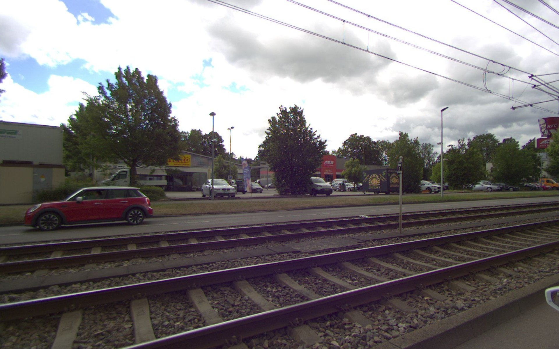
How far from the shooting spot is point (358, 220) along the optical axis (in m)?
10.1

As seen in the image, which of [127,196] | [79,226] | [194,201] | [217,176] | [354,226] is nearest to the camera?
[354,226]

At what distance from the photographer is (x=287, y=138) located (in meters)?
23.6

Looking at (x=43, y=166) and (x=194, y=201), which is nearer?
(x=194, y=201)

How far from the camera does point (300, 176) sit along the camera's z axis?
83.2 feet

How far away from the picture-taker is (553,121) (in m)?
59.2

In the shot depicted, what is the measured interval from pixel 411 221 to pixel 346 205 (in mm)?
8475

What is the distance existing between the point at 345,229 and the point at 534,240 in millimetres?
4416

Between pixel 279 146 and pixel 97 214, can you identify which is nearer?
pixel 97 214

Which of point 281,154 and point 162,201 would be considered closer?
point 162,201

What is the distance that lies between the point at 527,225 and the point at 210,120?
698 inches

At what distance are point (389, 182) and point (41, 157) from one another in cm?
3060

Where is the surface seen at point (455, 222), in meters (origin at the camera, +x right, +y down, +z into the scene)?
(5.52, 1.38, 9.10)

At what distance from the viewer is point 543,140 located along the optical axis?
2349 inches

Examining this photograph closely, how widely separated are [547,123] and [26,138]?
83.2 m

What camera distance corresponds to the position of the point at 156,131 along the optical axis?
723 inches

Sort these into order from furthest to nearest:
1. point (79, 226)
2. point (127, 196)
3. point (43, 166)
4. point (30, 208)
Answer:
1. point (43, 166)
2. point (30, 208)
3. point (127, 196)
4. point (79, 226)

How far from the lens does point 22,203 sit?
46.3 ft

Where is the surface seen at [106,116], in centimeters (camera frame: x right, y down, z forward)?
(-1056, -350, 1730)

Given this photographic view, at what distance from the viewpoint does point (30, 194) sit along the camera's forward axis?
17.7m

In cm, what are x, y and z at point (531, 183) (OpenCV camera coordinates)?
(4493, 114, 5153)

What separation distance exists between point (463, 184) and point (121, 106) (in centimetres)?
4380

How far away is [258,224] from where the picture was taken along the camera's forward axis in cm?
822
